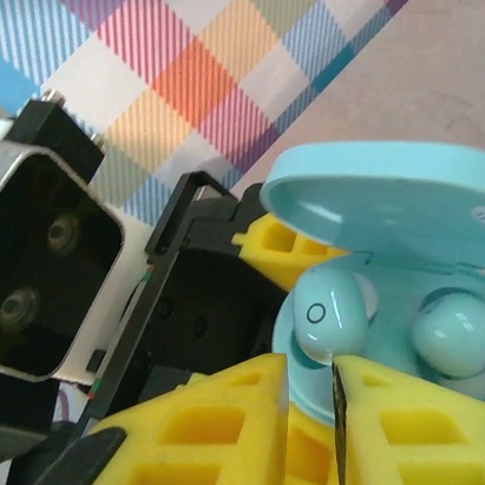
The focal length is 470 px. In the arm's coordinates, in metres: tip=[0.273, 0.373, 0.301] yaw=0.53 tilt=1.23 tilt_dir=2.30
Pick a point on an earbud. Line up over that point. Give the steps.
Earbud: at (457, 334)
Going straight down, the gripper lands at: (335, 394)
Gap right in the picture: about 0.029 m
Gap up in the picture: about 0.005 m
Picture right, in the arm's axes = (cos(yaw), sin(yaw)) = (cos(0.53), sin(0.53)) = (0.863, 0.506)
Picture up, in the arm's axes = (-sin(yaw), cos(yaw)) = (-0.506, 0.863)
Move = gap right * picture right + gap up * picture up = 0.029 * (0.863, 0.506) + 0.005 * (-0.506, 0.863) = (0.022, 0.019) m
Goal = tip + move = (0.273, 0.373) + (0.022, 0.019) = (0.295, 0.392) m
Length of the move = sqrt(0.022^2 + 0.019^2) = 0.029 m
Already lined up (within 0.02 m)? 0.029 >= 0.02, so no
